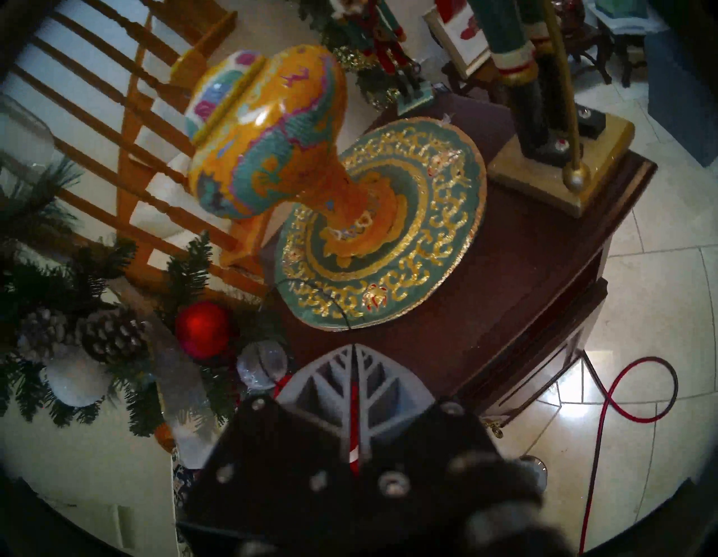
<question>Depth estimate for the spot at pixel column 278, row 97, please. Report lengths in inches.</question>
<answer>Approximately 5.6 in</answer>
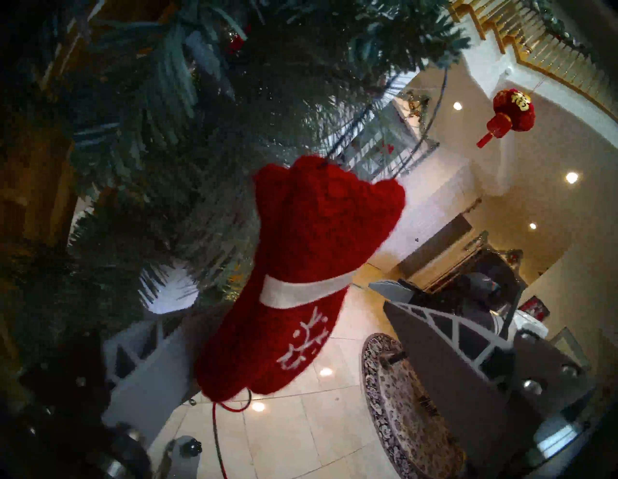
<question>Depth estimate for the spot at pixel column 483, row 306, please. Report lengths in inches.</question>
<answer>Approximately 11.7 in</answer>
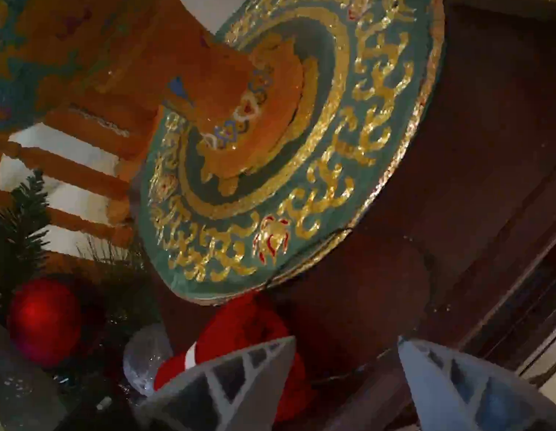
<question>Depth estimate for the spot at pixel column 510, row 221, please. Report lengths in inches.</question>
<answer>Approximately 4.1 in</answer>
